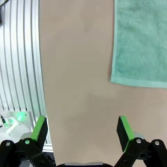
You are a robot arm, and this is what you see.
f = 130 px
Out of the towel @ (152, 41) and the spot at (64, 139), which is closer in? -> The towel @ (152, 41)
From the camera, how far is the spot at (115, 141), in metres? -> 0.361 m
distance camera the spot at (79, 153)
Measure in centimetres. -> 37.3 cm
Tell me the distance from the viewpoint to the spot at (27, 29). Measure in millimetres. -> 391 mm
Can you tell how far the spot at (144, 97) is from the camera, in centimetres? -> 32.1 cm
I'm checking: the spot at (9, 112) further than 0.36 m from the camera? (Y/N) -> Y
